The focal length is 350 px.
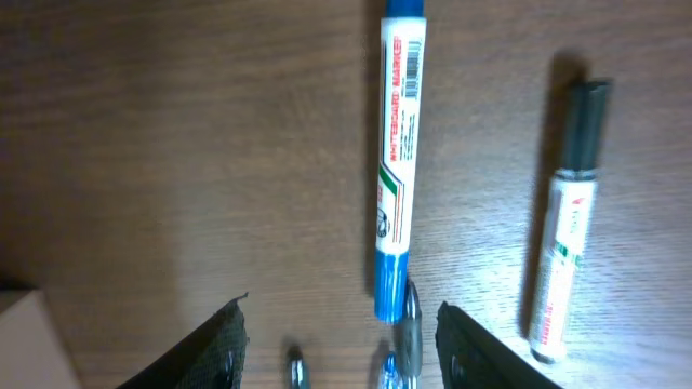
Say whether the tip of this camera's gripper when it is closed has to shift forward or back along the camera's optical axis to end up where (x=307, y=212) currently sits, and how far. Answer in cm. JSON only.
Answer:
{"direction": "forward", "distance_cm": 6.9}

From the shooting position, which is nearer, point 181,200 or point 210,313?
point 181,200

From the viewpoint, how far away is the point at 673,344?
0.186m

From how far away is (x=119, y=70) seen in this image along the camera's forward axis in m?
0.143

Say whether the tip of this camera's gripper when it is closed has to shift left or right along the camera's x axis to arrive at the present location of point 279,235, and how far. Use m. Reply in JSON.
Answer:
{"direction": "left", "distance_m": 0.030}

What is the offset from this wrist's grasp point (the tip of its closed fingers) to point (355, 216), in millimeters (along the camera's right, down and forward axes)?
(6, -24, 69)

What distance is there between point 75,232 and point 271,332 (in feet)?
0.365

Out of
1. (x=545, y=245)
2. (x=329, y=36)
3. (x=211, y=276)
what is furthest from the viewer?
(x=211, y=276)

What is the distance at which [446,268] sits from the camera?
0.567ft

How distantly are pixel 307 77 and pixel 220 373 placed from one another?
10.9 centimetres

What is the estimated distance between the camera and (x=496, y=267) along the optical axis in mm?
172

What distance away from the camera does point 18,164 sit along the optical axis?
16.0 cm

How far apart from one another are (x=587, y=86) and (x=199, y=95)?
0.152 m

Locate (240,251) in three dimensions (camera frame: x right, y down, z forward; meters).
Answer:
(-0.050, 0.029, 0.173)

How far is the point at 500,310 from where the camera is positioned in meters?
0.182

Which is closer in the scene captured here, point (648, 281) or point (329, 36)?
point (329, 36)

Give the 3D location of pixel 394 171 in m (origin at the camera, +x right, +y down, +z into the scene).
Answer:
(0.020, -0.009, 0.140)

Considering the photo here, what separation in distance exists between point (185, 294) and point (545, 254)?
0.588 feet

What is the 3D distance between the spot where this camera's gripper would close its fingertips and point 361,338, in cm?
10.7

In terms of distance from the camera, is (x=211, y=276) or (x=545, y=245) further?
(x=211, y=276)

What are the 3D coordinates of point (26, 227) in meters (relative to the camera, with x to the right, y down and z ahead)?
(-0.157, 0.017, 0.172)

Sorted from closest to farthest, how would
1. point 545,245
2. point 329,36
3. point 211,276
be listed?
point 329,36
point 545,245
point 211,276

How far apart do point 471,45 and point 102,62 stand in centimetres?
14.8

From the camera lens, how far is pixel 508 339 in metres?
0.188

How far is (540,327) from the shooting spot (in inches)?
6.72

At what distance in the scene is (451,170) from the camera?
0.154 meters

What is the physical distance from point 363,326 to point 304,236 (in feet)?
0.205
